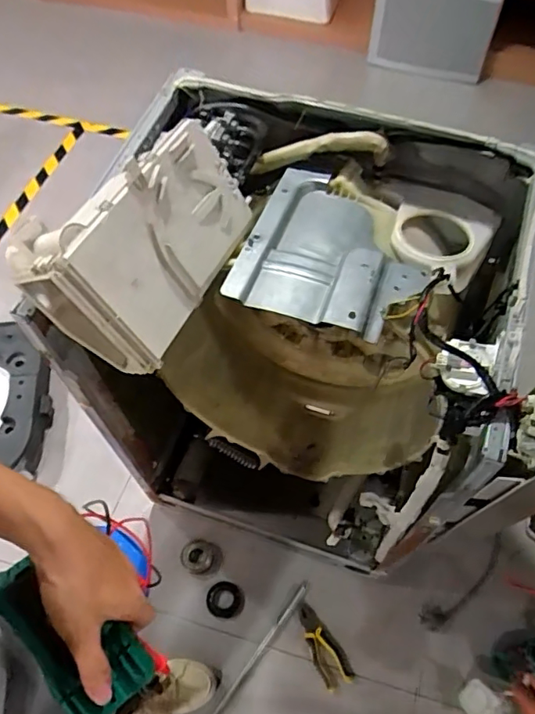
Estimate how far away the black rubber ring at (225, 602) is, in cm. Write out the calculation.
Endpoints: (205, 600), (245, 600)
Physical size ~ 9.2 cm
Size in pixels = 245 - 205 = 40 px
Focal length ~ 530 px
Distance from the camera = focal length * physical size / size in pixels = 530 * 9.2 / 40 = 121.9 cm
